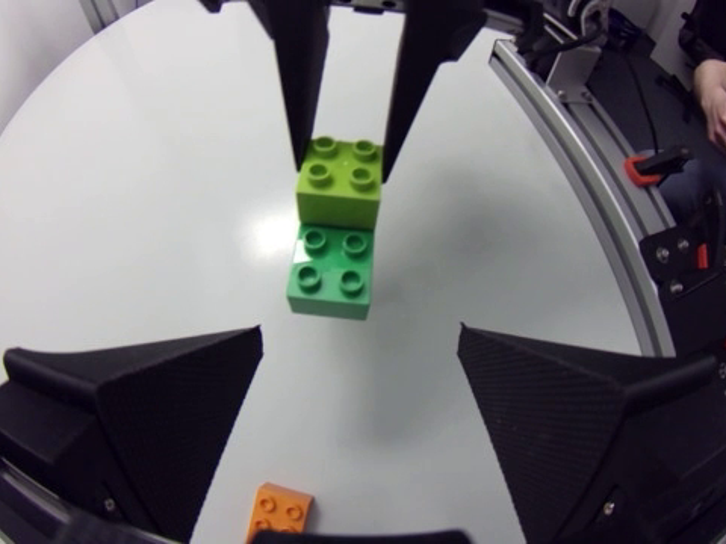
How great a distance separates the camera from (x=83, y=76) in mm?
365

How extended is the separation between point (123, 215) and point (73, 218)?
3.02 inches

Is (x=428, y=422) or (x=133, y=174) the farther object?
(x=133, y=174)

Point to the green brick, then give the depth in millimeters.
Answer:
(331, 269), 130 millimeters

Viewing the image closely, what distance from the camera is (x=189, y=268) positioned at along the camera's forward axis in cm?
24.0

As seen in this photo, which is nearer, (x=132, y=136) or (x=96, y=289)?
(x=96, y=289)

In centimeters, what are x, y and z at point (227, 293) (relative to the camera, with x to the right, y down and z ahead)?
(-9.7, 1.7, 23.3)

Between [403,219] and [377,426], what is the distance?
5.88 inches

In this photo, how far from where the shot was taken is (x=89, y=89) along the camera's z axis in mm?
345

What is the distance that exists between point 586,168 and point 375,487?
298 millimetres

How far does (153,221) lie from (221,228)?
70 mm

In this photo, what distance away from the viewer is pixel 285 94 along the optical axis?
0.381 ft

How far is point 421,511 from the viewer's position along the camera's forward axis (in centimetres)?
17.9

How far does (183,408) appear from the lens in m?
0.065

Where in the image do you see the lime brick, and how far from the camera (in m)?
(341, 180), 0.125 m

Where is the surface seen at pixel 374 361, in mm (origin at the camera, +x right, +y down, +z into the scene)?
(7, 58, 217)

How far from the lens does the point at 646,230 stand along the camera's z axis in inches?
8.38

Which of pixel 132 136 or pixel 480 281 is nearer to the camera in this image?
pixel 480 281

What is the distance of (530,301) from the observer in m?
0.233
